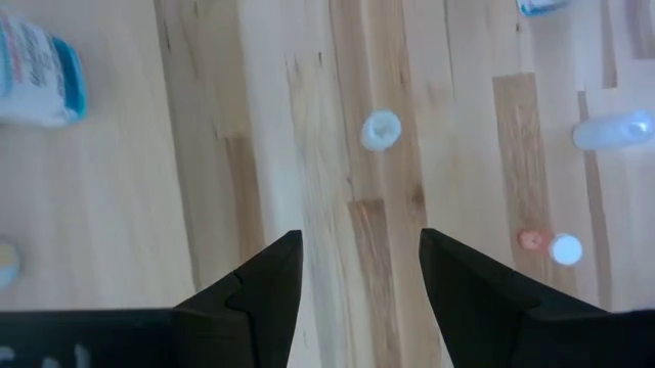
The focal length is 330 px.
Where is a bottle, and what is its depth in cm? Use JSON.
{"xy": [617, 131], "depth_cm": 30.3}
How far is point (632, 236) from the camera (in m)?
0.358
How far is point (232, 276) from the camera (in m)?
0.073
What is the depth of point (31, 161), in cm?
20.9
